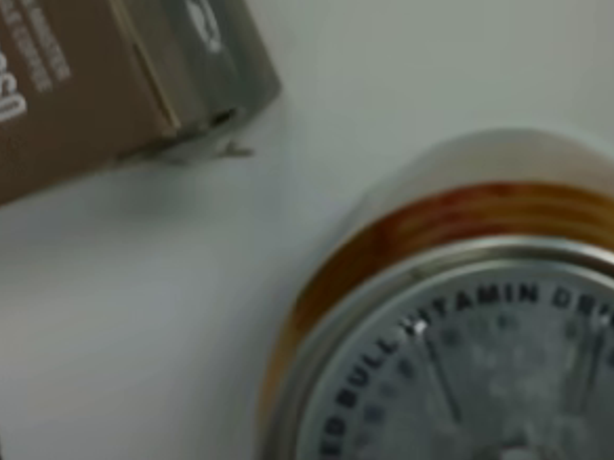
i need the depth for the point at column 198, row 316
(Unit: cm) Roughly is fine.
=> About 24cm
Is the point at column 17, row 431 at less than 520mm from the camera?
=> Yes
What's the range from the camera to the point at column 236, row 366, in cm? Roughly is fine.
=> About 24cm
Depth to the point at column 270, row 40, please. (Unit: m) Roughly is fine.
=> About 0.22m
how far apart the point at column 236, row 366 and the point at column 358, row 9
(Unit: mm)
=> About 69mm
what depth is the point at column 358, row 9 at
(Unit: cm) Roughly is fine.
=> About 22cm
